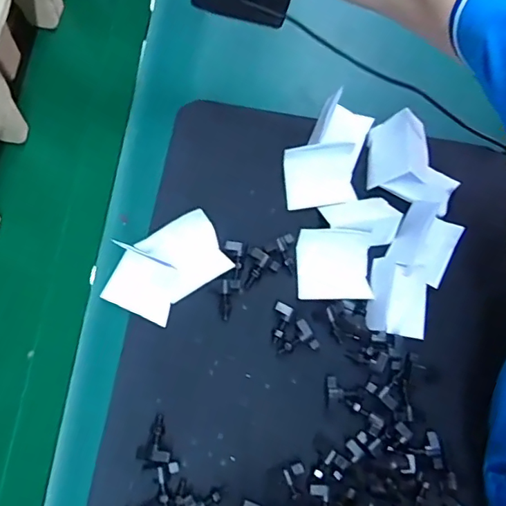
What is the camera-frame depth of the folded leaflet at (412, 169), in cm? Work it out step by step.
Opposite edges: (409, 109), (409, 202)
True size across the view ≈ 8.0 cm
Size in pixels = 202 - 109 = 93 px
Focal length ≈ 500 px
Distance from the camera = focal length × true size / size in pixels = 500 × 8.0 / 93 = 43.0 cm
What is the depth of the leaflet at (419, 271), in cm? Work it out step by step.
Opposite edges: (434, 202), (386, 333)
True size across the view ≈ 11.4 cm
Size in pixels = √((434 - 386)² + (333 - 202)²) = 140 px
Distance from the camera = focal length × true size / size in pixels = 500 × 11.4 / 140 = 40.7 cm
